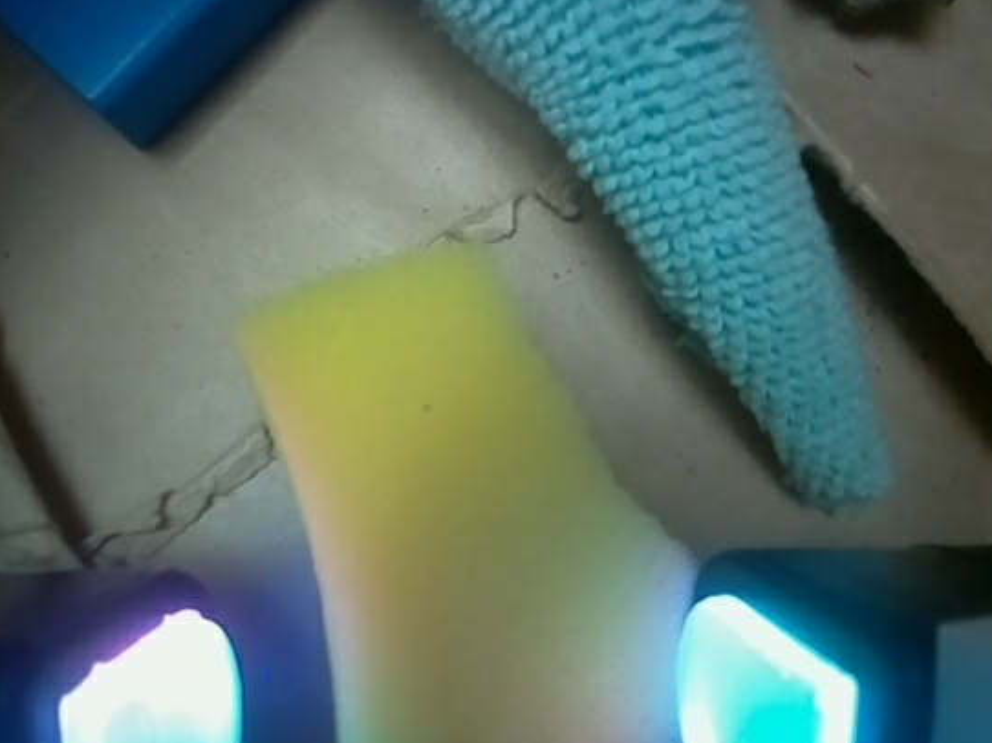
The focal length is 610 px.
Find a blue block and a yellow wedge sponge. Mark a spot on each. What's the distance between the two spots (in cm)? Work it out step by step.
Blue block: at (136, 26), depth ≈ 7.3 cm
Yellow wedge sponge: at (429, 518), depth ≈ 8.3 cm
Gap across the image ≈ 7.4 cm
Depth gap = 8.3 - 7.3 = 1.0 cm
Straight-line distance = √(gap across the image² + depth gap²) = √(7.4² + 1.0²) = 7.5 cm
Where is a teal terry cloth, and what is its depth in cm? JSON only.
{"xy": [722, 172], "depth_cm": 6.1}
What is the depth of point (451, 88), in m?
0.090
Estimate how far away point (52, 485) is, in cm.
8.3
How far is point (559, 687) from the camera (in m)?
0.080
